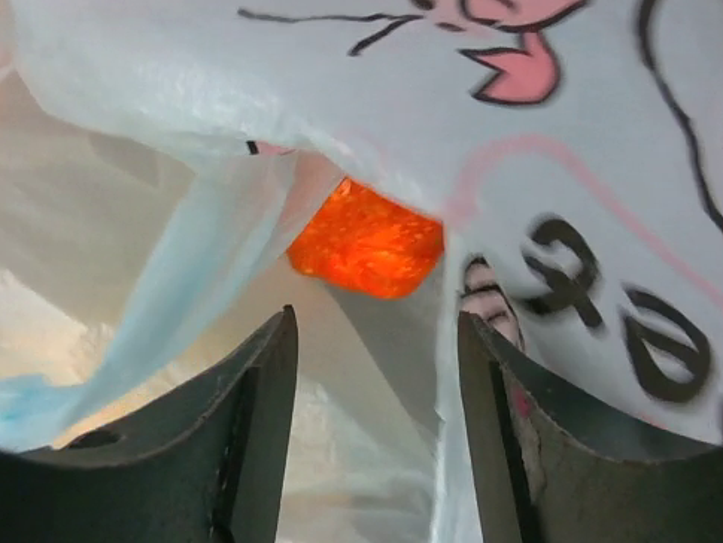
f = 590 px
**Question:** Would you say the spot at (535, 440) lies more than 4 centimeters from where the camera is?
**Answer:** Yes.

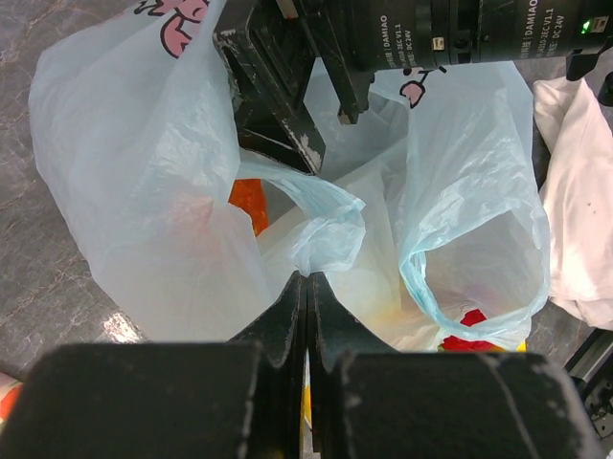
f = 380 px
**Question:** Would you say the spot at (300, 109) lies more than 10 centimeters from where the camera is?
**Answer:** Yes.

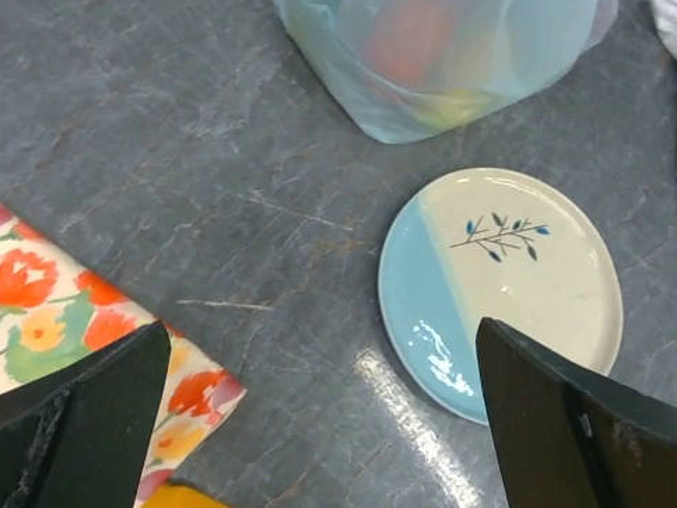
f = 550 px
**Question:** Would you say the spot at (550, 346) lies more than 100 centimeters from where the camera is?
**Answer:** No.

